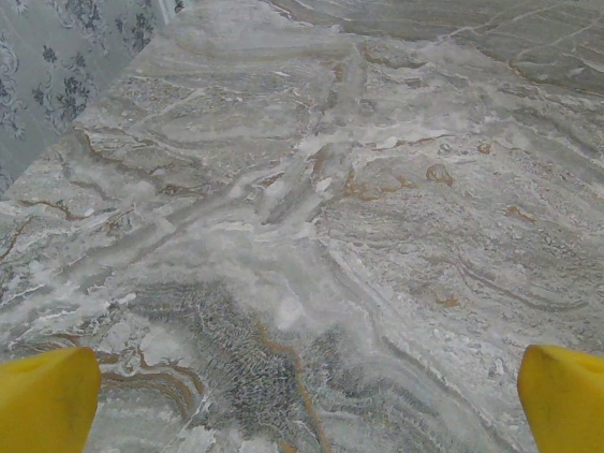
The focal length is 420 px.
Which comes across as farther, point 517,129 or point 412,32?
point 412,32

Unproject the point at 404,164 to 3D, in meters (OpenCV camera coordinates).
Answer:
(0.056, -0.034, 0.228)

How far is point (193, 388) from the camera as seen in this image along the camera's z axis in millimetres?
161

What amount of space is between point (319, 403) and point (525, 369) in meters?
0.082

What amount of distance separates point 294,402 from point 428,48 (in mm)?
261

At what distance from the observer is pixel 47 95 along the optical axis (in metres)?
0.323

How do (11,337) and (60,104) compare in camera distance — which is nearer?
(11,337)

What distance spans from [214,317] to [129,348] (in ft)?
0.118

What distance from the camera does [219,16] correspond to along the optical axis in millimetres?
361

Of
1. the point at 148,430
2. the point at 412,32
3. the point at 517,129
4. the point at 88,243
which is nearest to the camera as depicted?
the point at 148,430

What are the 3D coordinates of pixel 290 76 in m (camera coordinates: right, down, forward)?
(-0.008, -0.105, 0.291)

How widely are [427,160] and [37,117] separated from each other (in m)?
0.289

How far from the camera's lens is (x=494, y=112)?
0.822 ft

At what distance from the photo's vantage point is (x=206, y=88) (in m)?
0.290

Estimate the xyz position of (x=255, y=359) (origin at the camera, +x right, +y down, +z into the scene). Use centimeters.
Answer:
(-1.8, 5.2, 16.6)

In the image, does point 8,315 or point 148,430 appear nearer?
point 148,430

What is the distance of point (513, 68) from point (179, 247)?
245 mm

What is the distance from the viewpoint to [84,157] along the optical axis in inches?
9.92

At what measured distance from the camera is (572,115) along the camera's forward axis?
24.4 centimetres

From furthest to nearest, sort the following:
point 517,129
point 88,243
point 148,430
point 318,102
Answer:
1. point 318,102
2. point 517,129
3. point 88,243
4. point 148,430

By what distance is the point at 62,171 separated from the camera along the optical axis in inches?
9.66

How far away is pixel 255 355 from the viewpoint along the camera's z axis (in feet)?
0.548

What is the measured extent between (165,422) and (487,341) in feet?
0.409
